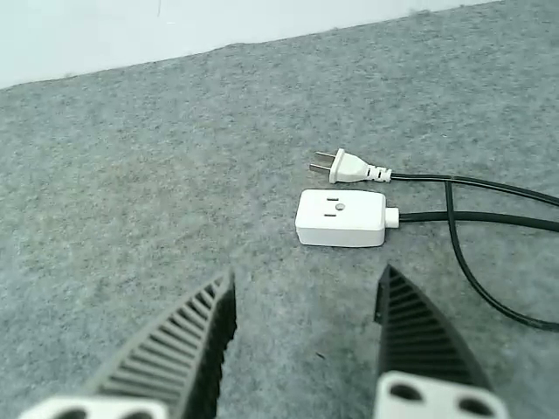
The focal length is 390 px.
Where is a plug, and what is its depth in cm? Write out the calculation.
Location: (346, 218)
Endpoints: (296, 216), (398, 220)
Size in pixels = √((398 − 296)² + (220 − 216)²) = 102 px
Real size ≈ 5.8 cm
Depth = focal length × real size / size in pixels = 390 × 5.8 / 102 = 22.2 cm
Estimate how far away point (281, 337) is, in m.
0.205
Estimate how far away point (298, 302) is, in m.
0.216
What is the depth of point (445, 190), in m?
0.245
